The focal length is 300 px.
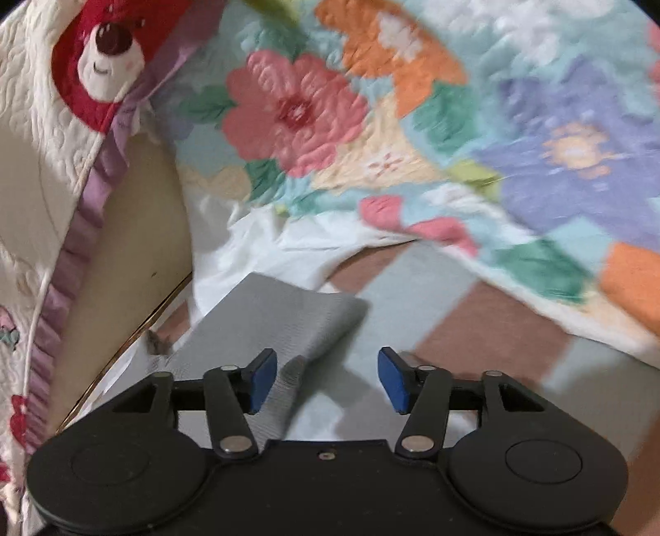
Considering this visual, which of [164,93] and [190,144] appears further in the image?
[190,144]

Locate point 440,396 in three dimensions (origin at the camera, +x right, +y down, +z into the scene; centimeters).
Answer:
(3.1, 3.0, 7.5)

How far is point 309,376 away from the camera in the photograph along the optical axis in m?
0.178

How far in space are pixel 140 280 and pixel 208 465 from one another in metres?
0.399

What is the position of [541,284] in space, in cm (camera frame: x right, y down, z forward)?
(11.2, 0.0, 13.1)

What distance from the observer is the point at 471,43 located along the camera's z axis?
0.153 m

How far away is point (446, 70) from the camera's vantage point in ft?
0.637

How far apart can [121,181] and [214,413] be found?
34.4 centimetres

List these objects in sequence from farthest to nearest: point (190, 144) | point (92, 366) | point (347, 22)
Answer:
point (92, 366) > point (190, 144) > point (347, 22)

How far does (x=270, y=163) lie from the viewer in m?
0.332

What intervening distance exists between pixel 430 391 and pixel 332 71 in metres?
0.333

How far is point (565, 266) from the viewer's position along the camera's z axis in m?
0.125

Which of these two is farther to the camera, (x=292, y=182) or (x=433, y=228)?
(x=292, y=182)

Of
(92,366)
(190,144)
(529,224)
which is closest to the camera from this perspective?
(529,224)

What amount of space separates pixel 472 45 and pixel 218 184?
302mm

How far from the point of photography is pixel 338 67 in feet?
0.901

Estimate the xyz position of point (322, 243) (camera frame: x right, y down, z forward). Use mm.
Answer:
(-3, -35, 258)

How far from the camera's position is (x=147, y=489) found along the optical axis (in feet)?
0.129

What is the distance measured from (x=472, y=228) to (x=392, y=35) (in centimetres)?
20.7

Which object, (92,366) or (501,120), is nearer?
(501,120)

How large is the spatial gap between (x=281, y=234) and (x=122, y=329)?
11.57 inches

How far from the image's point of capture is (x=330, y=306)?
0.595 feet

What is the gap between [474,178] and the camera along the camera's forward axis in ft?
0.611
